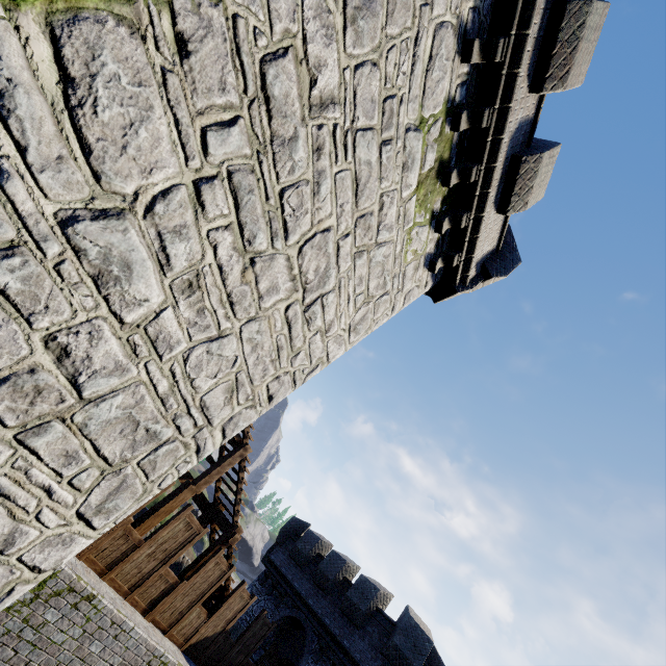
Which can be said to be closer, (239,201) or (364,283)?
(239,201)

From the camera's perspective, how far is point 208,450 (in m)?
5.32

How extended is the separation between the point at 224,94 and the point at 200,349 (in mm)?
2856

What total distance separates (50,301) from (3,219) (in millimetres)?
729

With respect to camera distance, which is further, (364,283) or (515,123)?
(515,123)

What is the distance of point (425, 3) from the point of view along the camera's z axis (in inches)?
180

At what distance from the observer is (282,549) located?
21281 millimetres

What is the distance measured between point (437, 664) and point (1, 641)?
16723mm

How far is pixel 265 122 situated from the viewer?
12.1 feet

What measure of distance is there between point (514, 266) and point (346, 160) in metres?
7.49

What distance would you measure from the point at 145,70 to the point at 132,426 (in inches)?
146

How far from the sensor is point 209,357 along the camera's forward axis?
452cm

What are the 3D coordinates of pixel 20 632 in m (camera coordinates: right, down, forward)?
(-5.76, 5.51, 6.14)

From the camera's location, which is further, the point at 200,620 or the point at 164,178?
the point at 200,620

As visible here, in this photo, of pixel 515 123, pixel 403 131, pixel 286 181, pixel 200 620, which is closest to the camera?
pixel 286 181

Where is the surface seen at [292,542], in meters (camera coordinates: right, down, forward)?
(-2.58, 13.52, 21.47)

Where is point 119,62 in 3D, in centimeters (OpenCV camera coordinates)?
(-169, -214, 263)

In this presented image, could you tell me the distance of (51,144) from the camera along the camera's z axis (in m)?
2.56

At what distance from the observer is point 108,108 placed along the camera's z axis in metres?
2.71

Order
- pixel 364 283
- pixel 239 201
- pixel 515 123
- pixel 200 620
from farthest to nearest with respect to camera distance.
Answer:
pixel 200 620
pixel 515 123
pixel 364 283
pixel 239 201

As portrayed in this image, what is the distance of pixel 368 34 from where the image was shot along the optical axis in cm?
416

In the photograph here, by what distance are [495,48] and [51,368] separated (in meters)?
7.97

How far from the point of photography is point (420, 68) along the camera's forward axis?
5.05 m
